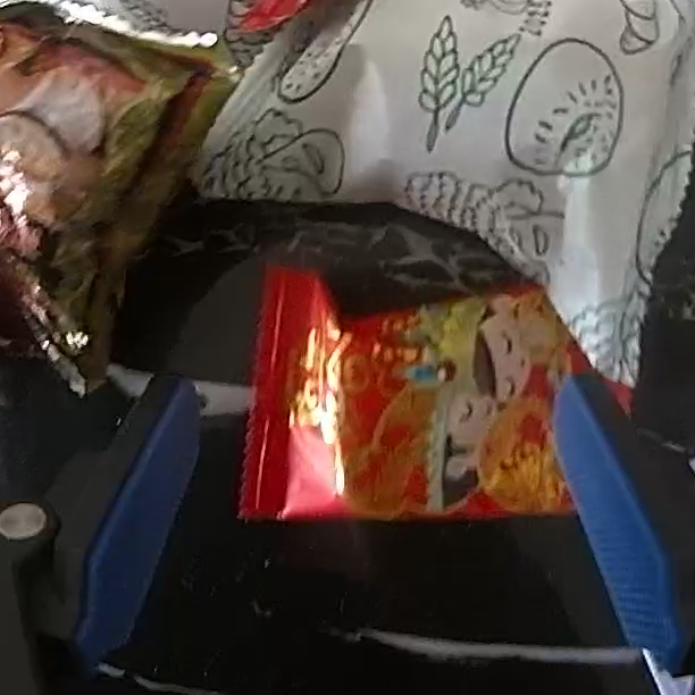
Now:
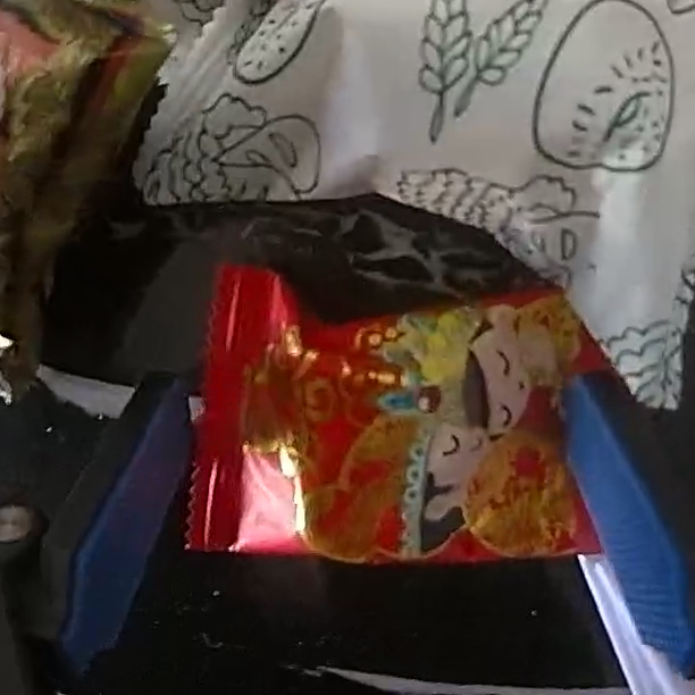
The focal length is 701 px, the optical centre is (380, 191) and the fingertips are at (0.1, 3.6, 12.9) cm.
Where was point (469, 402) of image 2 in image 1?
[479, 374]
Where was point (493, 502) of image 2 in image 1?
[503, 464]
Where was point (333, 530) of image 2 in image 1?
[368, 488]
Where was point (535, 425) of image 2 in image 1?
[536, 395]
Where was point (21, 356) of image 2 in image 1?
[94, 355]
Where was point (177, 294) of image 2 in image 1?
[232, 296]
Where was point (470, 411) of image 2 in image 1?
[480, 382]
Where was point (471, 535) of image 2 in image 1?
[486, 493]
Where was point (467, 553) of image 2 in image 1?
[483, 509]
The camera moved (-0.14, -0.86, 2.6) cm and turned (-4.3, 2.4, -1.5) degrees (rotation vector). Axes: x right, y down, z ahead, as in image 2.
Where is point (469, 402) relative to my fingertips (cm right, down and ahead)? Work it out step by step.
Same point in image 1: (479, 374)
Lens distortion: small
Without the rotation = (479, 374) rotated by (4.3, -2.4, 1.5) degrees = (444, 320)
Disparity in y = 320 - 402 = -82 px
Pixels from centre = 320 - 191 = 129 px
Depth = (focal length * move down - pixels from centre * move ahead) / disparity = (701 * (-0.86) - 129 * 2.6) / (-82) = (-602.86 - 335.4) / (-82) = -938.26 / (-82) = 11.4 cm
Right of the camera ~ 1.5 cm
Down from the camera ~ 3.6 cm
From the fingertips = (right, down, depth) - fingertips = (1.5, 3.6, 11.4) - (0.1, 3.6, 12.9) = (1.4, 0.0, -1.5) cm
Between the fingers? yes
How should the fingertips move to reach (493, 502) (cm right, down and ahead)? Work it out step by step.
Same point in image 1: (503, 464)
Lens distortion: large, but it has little effect on this depth
Without the rotation = (503, 464) rotated by (4.3, -2.4, 1.5) degrees = (464, 406)
Disparity in y = 406 - 502 = -96 px
Pixels from centre = 406 - 191 = 215 px
Depth = (focal length * move down - pixels from centre * move ahead) / disparity = (701 * (-0.86) - 215 * 2.6) / (-96) = (-602.86 - 559) / (-96) = -1161.86 / (-96) = 12.1 cm
Right of the camera ~ 2.1 cm
Down from the camera ~ 5.8 cm
From the fingertips = (right, down, depth) - fingertips = (2.1, 5.8, 12.1) - (0.1, 3.6, 12.9) = (2.0, 2.2, -0.8) cm
Between the fingers? no
